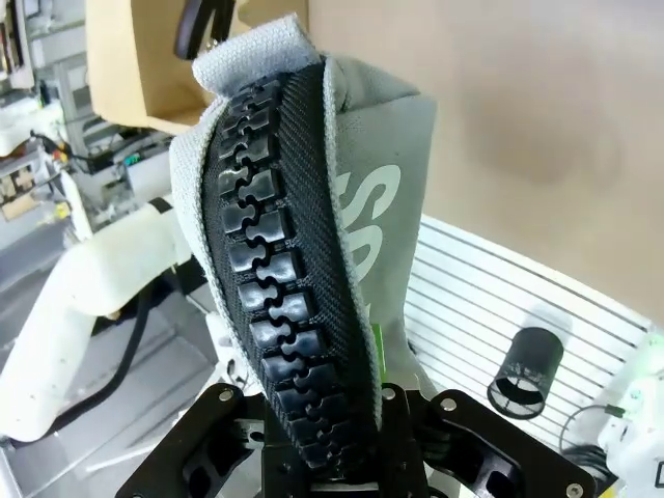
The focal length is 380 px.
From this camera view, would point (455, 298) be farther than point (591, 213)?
Yes

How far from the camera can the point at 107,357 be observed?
3.173 metres

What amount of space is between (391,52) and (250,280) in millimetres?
251

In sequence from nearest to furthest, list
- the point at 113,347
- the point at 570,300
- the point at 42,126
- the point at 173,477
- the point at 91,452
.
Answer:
the point at 173,477 → the point at 570,300 → the point at 42,126 → the point at 91,452 → the point at 113,347

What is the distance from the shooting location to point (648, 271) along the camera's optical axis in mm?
206

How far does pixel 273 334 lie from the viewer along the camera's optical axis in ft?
0.271

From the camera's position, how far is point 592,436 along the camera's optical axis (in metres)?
0.443

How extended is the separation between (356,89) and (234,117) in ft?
0.139

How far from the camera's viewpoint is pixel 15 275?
11.821ft

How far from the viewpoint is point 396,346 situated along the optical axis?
0.153 metres

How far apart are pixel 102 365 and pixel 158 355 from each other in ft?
1.952

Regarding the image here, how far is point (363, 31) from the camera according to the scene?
10.43 inches

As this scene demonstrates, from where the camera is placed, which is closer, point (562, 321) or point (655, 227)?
point (655, 227)

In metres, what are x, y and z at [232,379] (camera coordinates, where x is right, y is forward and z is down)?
(-0.270, 0.978, 0.333)

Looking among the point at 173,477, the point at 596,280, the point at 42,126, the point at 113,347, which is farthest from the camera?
the point at 113,347

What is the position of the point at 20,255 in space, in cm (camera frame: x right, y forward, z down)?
(-391.9, 361.4, -2.5)

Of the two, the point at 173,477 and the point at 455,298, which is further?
the point at 455,298

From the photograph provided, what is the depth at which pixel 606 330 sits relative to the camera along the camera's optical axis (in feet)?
1.245

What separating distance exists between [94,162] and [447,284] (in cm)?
192.2

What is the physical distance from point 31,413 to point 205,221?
56.8 cm

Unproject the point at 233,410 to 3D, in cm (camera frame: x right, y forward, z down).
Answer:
(-3.1, 11.0, 4.8)

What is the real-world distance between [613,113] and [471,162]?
11.6cm

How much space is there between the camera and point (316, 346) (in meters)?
0.083
